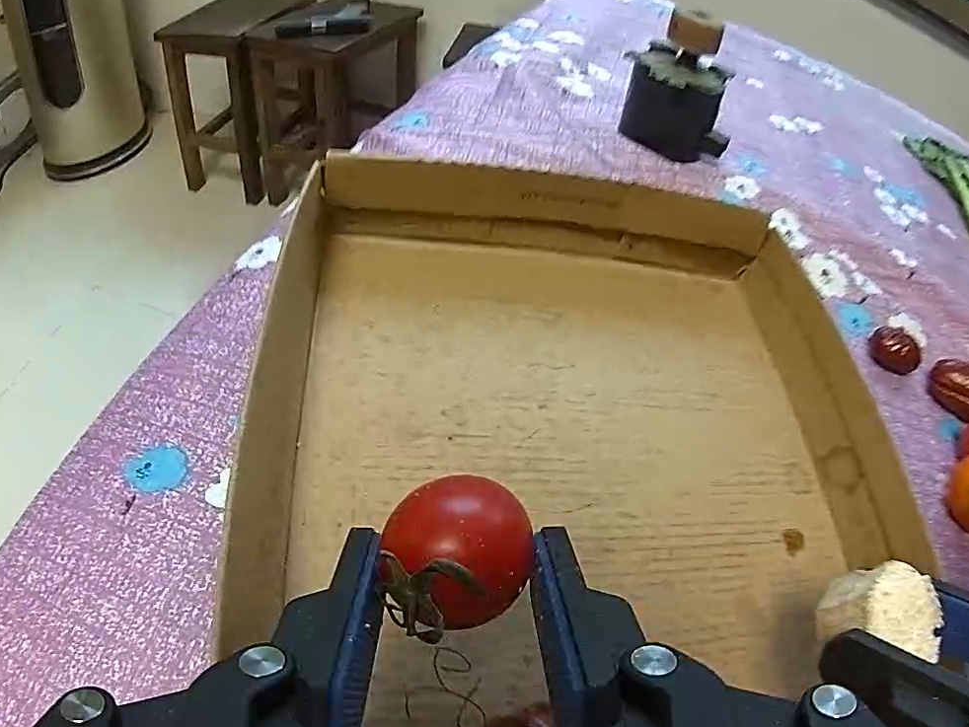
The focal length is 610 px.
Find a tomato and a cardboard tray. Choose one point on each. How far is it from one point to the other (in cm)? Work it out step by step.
Tomato: pixel (455, 545), depth: about 10.4 cm
Cardboard tray: pixel (635, 358), depth: about 22.4 cm
Gap in the image plane: about 7.9 cm
Depth gap = 22.4 - 10.4 = 12.0 cm
Straight-line distance = sqrt(gap in the image plane^2 + depth gap^2) = sqrt(7.9^2 + 12.0^2) = 14.4 cm
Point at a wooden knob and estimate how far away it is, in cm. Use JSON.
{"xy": [696, 33], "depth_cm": 28.7}
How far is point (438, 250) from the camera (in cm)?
24.4
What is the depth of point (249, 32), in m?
1.098
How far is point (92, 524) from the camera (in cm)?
16.2
